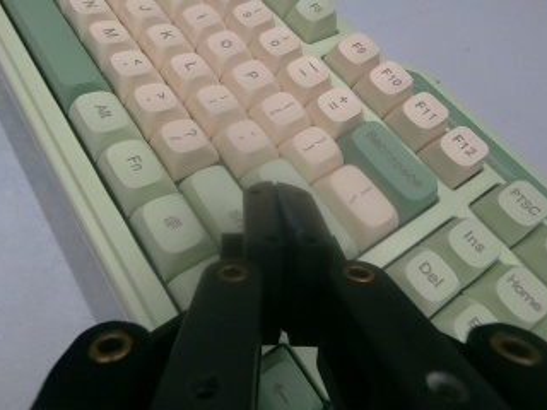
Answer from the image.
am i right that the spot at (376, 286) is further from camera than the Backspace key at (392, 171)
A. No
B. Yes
A.
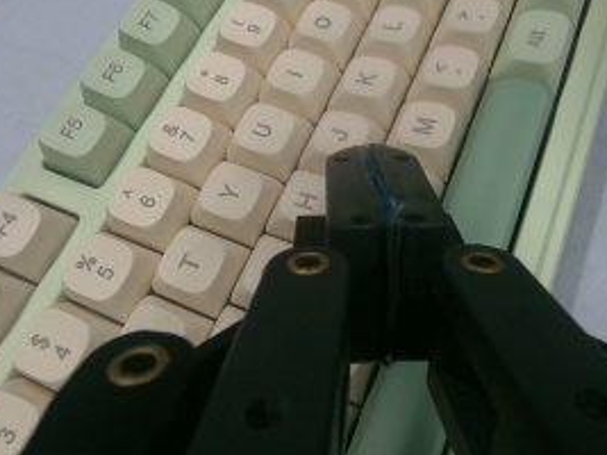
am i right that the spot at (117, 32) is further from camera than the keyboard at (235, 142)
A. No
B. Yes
B.
